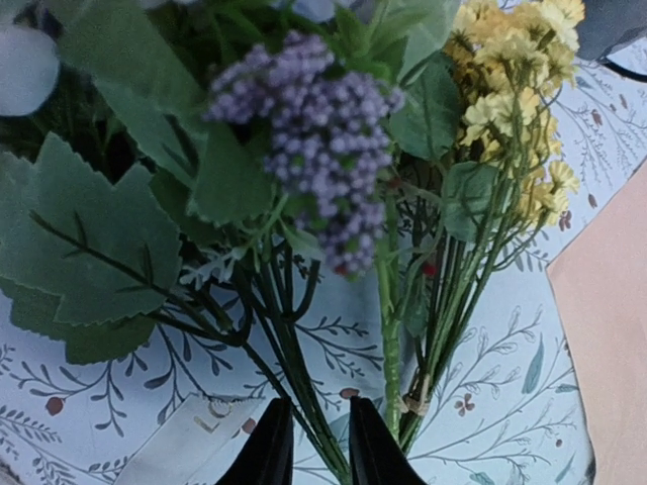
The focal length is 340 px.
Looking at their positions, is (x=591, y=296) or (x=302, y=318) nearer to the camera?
(x=302, y=318)

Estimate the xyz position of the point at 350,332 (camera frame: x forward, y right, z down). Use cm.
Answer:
(13.6, 1.2, 3.9)

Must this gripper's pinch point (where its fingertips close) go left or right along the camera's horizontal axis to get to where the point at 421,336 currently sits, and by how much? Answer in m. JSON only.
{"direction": "right", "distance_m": 0.040}

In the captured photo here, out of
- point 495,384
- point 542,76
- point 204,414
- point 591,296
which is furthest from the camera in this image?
point 591,296

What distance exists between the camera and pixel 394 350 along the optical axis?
0.123 m

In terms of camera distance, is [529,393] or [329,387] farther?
[529,393]

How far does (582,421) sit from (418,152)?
22.1 cm

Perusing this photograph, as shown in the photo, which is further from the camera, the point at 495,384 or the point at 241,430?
the point at 495,384

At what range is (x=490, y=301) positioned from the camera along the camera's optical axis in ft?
0.503

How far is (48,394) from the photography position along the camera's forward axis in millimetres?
104

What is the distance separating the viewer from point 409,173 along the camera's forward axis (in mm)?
134

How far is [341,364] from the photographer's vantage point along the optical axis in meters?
0.134

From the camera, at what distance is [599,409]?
17.2 cm

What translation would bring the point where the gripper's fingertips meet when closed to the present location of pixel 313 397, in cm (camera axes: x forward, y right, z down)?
(3.1, -0.3, 1.0)

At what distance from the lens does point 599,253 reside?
179 mm

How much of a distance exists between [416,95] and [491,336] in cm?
11.9

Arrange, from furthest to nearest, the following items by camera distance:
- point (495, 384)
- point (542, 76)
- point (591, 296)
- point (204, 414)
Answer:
point (591, 296), point (495, 384), point (204, 414), point (542, 76)

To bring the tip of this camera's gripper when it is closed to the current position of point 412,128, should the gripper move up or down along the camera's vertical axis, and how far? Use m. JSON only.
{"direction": "up", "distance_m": 0.090}

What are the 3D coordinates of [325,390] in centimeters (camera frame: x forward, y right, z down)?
(13.2, 0.2, 6.3)

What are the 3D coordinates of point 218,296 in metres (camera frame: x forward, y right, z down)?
(0.126, -0.039, 0.022)

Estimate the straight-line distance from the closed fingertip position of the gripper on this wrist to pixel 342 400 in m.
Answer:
0.043

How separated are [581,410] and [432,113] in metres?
0.219

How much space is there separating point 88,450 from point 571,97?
0.349 meters

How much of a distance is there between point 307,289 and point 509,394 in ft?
0.412

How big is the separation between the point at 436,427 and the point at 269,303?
4.04 inches

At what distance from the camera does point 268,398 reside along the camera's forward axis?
127 millimetres

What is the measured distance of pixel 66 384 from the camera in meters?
0.107
